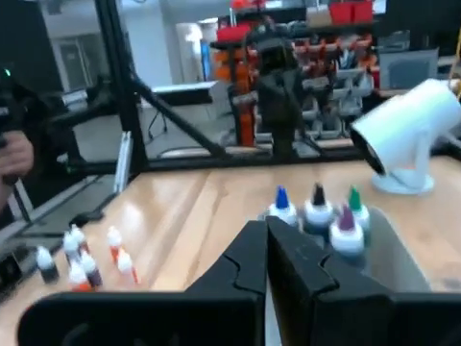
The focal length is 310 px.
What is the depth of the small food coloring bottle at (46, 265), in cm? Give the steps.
Physical size: about 5.0 cm
Endpoints: (38, 247), (53, 281)
Size in pixels = sqrt((53 - 38)^2 + (281 - 247)^2) = 37 px
Depth = focal length * physical size / size in pixels = 310 * 5.0 / 37 = 41.9 cm
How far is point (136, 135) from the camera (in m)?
0.762
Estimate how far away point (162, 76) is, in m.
4.677
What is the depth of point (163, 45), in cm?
454.6
